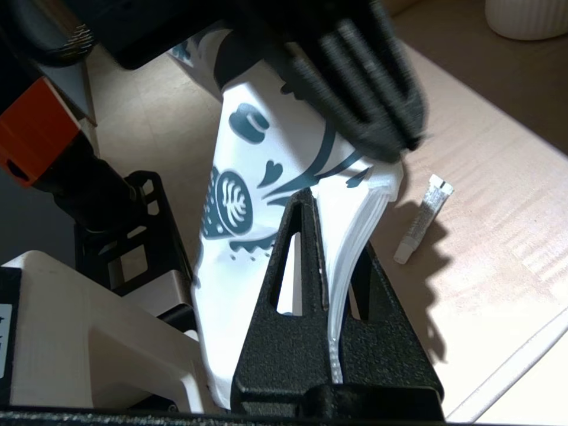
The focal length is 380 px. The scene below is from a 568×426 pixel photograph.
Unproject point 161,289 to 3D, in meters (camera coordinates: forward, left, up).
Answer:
(0.454, 0.146, -0.091)

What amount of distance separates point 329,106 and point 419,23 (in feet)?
1.246

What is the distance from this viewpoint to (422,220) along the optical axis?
277mm

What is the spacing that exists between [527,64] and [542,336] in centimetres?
23.6

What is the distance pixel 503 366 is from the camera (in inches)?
8.33

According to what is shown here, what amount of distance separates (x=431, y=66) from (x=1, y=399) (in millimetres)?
400

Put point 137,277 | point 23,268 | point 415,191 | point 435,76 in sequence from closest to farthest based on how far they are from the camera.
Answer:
1. point 23,268
2. point 415,191
3. point 435,76
4. point 137,277

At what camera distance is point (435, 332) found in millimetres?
237

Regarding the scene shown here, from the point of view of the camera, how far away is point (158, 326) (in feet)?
1.124

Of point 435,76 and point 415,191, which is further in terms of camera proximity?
point 435,76

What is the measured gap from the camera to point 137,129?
2.084 m

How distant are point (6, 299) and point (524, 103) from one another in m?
0.376

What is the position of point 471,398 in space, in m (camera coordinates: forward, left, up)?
(0.209, -0.103, -0.102)

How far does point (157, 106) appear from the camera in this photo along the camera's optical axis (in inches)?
83.63

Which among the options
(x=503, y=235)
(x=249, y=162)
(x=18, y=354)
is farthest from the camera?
(x=503, y=235)

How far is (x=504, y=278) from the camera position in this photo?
0.238 m

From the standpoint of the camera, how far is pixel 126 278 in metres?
0.500

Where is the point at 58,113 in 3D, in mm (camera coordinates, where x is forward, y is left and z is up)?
(427, 253, 112)

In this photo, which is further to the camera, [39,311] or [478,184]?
[478,184]

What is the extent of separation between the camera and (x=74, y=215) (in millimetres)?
516

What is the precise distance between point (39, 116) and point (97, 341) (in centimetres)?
27.9

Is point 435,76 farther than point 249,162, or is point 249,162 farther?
point 435,76

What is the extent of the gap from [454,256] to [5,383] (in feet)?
0.851
